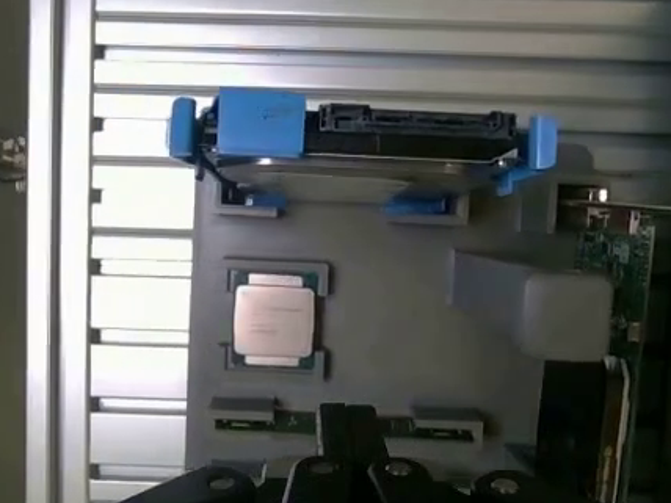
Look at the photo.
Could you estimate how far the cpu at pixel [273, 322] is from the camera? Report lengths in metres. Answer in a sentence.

The depth is 0.326 m.

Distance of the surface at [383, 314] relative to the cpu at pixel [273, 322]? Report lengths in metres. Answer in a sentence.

They're about 0.061 m apart.

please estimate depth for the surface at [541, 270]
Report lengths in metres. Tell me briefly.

Approximately 0.218 m.

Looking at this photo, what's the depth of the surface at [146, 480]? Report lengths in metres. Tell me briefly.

Looks like 0.347 m.

